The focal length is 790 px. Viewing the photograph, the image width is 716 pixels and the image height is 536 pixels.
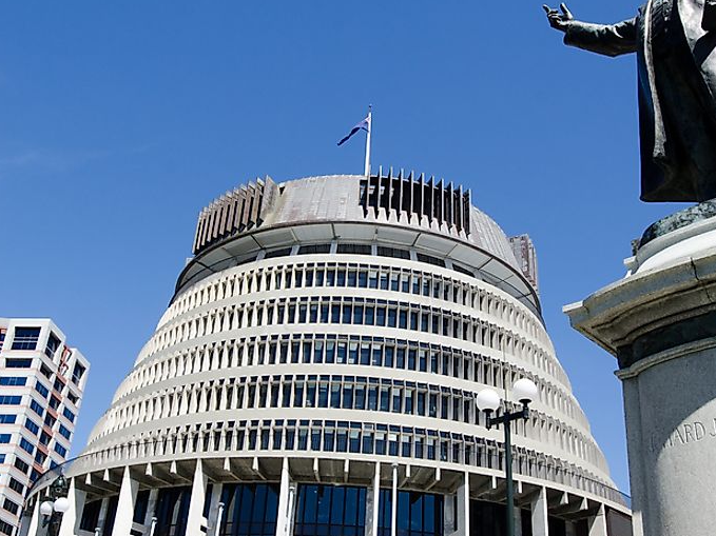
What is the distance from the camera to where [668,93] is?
20.0 feet

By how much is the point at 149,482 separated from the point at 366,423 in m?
15.9

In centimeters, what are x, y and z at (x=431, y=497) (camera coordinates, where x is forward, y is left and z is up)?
(5608, -519, -1615)

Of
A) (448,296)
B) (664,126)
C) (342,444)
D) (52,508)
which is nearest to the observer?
(664,126)

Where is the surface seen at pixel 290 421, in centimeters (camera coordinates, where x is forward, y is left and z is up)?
(5323, 450, -1026)

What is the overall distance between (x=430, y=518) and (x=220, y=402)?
54.6ft

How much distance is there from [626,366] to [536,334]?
209 ft

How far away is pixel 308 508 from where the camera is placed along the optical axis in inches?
2154

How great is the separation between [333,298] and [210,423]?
1317 centimetres

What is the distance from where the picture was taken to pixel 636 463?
200 inches

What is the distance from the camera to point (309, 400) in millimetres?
54537

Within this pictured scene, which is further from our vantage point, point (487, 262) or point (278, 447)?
point (487, 262)

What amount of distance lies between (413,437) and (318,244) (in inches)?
783

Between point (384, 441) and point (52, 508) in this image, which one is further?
point (384, 441)

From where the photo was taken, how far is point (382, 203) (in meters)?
66.8

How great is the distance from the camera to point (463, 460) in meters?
52.5

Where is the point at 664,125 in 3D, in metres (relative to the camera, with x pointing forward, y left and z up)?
(6.13, -2.38, 1.11)

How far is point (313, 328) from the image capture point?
5879 centimetres

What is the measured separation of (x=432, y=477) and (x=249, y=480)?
12.8m

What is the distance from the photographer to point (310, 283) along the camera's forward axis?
6221cm

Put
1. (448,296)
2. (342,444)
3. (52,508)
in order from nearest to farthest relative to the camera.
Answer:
(52,508) → (342,444) → (448,296)

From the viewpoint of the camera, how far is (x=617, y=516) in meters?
57.6
